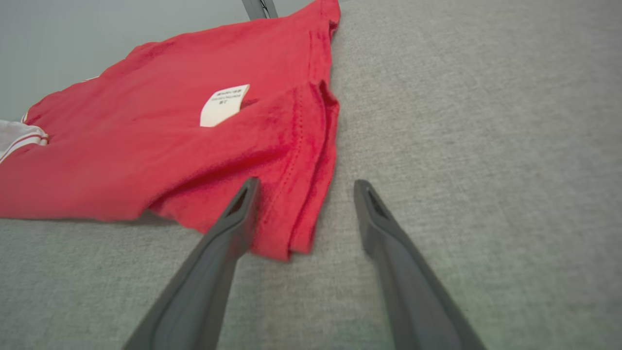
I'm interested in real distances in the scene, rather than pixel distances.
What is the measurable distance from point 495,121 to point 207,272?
0.132m

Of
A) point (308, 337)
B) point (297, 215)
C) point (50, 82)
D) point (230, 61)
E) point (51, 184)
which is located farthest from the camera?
point (50, 82)

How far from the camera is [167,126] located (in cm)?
15.2

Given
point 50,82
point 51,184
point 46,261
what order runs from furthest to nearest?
1. point 50,82
2. point 51,184
3. point 46,261

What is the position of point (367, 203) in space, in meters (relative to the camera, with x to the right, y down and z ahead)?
(0.022, 0.011, 0.088)

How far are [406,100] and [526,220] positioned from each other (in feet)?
0.250

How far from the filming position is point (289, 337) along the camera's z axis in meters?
0.078

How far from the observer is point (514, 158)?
0.309 feet

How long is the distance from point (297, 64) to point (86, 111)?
23.0 centimetres

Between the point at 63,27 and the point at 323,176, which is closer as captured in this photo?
the point at 323,176

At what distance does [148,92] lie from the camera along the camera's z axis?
20.5 cm

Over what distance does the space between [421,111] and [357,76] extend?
1.93 inches

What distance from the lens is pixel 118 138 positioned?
0.509 feet

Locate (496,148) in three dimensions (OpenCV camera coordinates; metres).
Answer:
(0.080, -0.010, 0.099)

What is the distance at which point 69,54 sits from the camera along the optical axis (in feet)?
1.914

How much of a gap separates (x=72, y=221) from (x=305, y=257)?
0.502 ft

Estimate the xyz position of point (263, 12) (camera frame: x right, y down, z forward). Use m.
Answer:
(-0.104, -0.360, 0.524)

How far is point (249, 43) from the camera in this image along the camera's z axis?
232 millimetres

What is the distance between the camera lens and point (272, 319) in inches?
3.23

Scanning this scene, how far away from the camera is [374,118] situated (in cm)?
12.4

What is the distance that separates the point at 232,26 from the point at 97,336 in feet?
0.934

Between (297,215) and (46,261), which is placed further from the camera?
(46,261)

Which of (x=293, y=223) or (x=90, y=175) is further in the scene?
(x=90, y=175)
